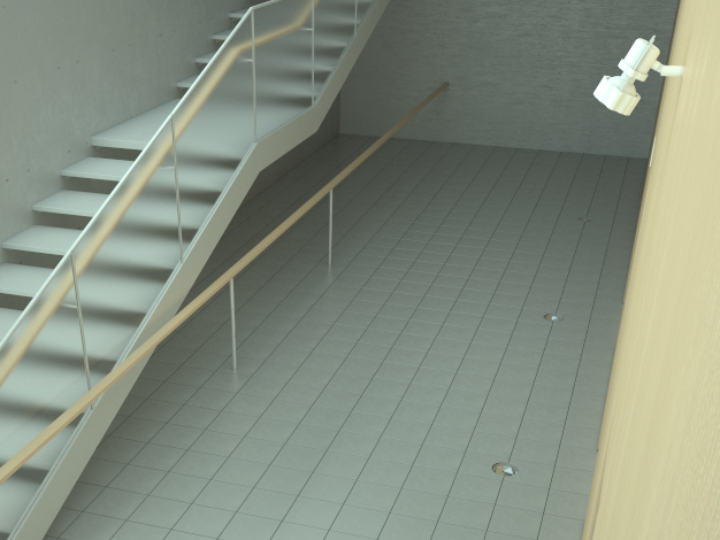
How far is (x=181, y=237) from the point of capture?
7319mm

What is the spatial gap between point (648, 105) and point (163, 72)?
7.68 m

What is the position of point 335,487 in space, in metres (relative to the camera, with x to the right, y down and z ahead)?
(-0.16, 1.48, 6.59)

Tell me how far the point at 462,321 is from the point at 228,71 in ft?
10.3

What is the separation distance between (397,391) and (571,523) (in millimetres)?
2144

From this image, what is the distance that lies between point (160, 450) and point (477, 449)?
7.65 feet

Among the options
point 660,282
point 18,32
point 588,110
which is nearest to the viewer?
point 660,282

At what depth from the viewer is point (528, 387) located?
8.13 meters

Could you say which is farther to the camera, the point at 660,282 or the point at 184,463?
the point at 184,463

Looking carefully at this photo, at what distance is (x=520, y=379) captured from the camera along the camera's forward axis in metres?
8.26

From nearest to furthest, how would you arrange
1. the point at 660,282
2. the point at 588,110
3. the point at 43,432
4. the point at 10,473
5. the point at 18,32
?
the point at 660,282, the point at 10,473, the point at 43,432, the point at 18,32, the point at 588,110

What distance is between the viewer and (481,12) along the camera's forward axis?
1531 cm

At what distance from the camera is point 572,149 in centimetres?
1554

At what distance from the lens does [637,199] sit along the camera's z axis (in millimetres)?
13308

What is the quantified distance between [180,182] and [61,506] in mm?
2526

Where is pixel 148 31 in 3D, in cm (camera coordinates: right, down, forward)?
(-200, -218, 994)

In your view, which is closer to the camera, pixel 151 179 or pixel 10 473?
pixel 10 473

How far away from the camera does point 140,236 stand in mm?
6713

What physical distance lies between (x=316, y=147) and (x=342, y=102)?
4.02ft

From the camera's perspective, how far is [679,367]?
81 centimetres

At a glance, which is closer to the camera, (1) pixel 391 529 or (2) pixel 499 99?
(1) pixel 391 529

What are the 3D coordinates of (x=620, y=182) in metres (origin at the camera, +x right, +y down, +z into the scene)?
(3.50, -1.10, 14.06)

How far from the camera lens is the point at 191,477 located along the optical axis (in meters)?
6.66
